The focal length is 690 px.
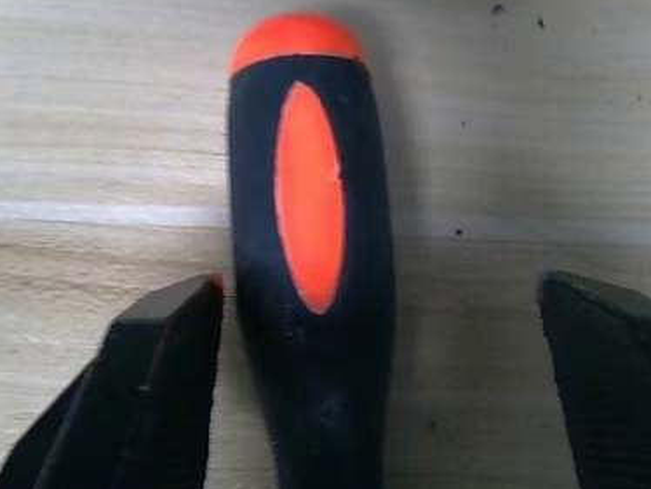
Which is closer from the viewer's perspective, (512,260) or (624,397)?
(624,397)

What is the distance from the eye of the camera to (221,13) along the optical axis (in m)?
0.13

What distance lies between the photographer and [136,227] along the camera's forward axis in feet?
0.39

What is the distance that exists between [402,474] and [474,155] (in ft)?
0.19

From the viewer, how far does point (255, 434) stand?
112mm

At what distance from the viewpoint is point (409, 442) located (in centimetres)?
11.3

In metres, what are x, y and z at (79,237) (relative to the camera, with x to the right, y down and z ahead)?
(-0.042, -0.001, 0.118)

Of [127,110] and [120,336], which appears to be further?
[127,110]

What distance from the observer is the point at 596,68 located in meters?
0.14

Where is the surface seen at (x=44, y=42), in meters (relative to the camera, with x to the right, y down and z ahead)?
(-0.053, -0.038, 0.127)

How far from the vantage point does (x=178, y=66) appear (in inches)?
5.03

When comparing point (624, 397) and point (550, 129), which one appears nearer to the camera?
point (624, 397)

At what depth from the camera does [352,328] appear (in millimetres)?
97

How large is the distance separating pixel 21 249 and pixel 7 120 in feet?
0.08

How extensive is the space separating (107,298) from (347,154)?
1.89 inches

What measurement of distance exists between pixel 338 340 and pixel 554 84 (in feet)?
0.24

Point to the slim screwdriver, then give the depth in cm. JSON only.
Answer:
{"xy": [312, 319], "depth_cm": 9.6}

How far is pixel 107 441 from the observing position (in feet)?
0.21
